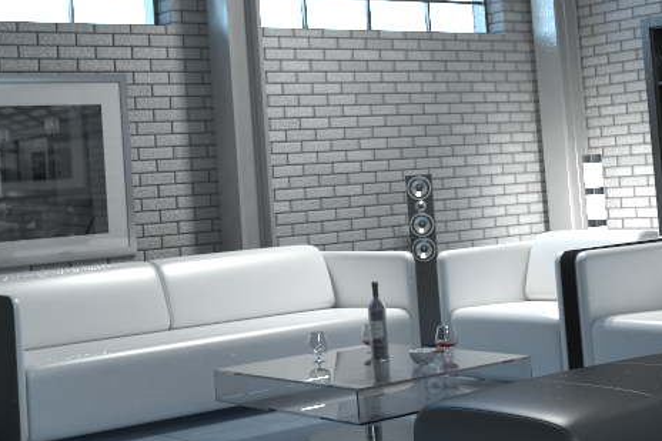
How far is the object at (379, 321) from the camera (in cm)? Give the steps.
Edge pixels: (374, 281), (380, 361)
Real span: about 33.0 cm
Span in pixels = sqrt((380 - 374)^2 + (361 - 281)^2) = 80 px
Focal length: about 1270 px
Distance = focal length * real span / span in pixels = 1270 * 33.0 / 80 = 523.9 cm
